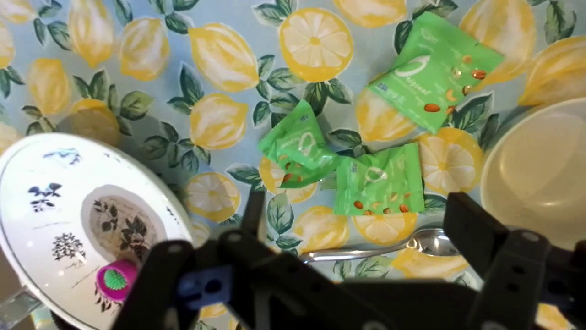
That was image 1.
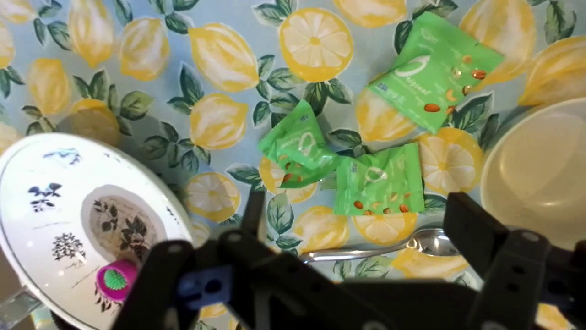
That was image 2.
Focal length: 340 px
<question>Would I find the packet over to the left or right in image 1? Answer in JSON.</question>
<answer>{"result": "right"}</answer>
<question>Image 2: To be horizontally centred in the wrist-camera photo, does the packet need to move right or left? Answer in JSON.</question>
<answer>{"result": "left"}</answer>
